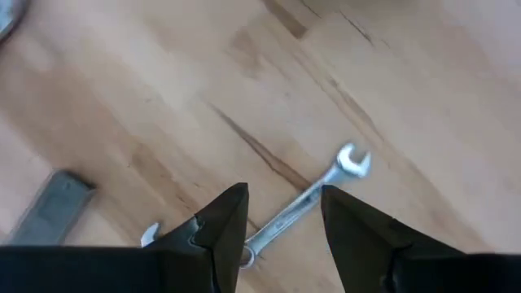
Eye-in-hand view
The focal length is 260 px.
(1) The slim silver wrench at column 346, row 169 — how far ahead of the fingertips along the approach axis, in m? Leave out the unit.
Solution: 0.064
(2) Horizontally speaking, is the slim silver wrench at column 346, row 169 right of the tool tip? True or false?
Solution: True
